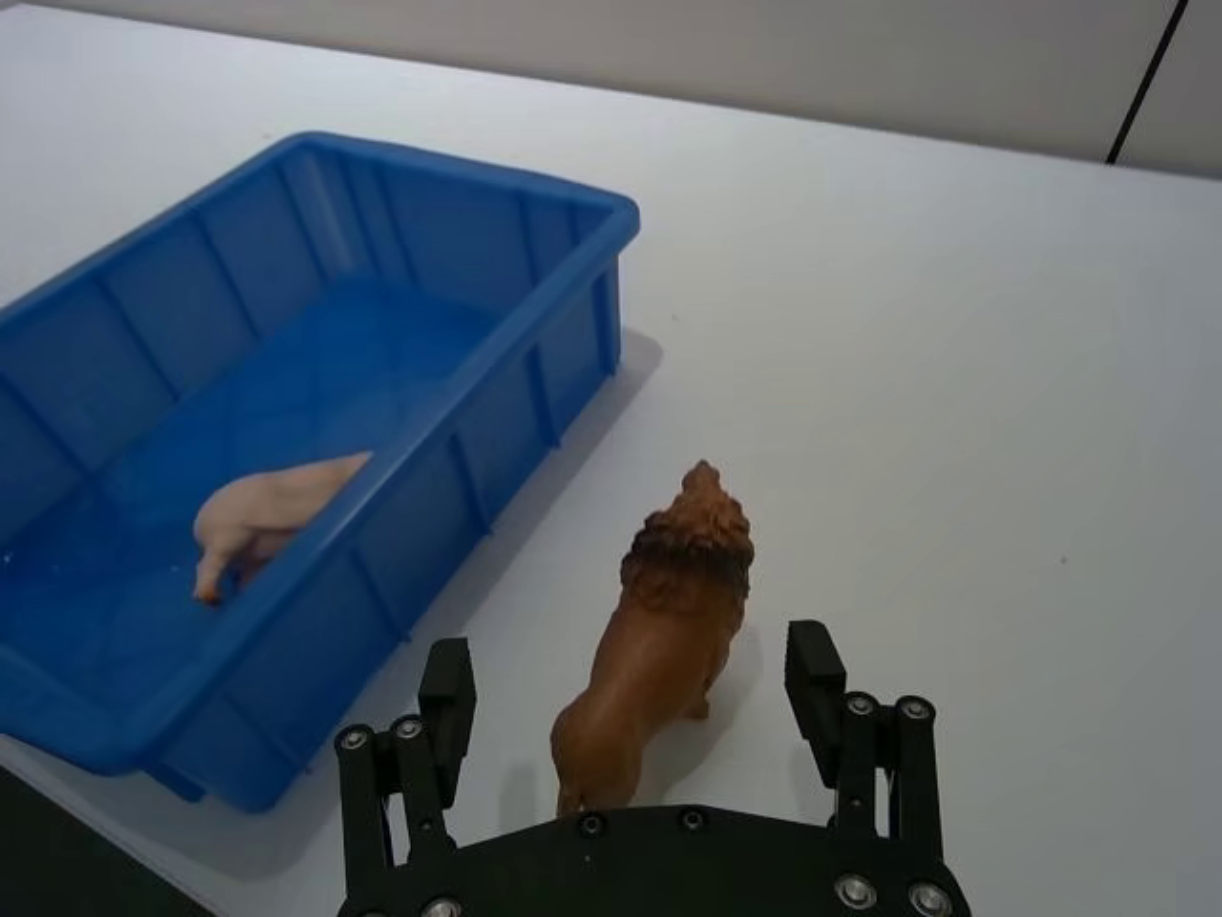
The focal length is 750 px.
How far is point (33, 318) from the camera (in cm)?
26.1
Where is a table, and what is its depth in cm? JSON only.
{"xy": [993, 383], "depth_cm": 30.8}
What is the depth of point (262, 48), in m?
0.604
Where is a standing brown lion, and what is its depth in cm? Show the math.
Location: (671, 595)
Endpoints: (606, 627), (719, 675)
Size in pixels = sqrt((719 - 606)^2 + (675 - 627)^2) = 123 px
True size: about 3.2 cm
Distance = focal length * true size / size in pixels = 750 * 3.2 / 123 = 19.5 cm
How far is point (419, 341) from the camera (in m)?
0.343
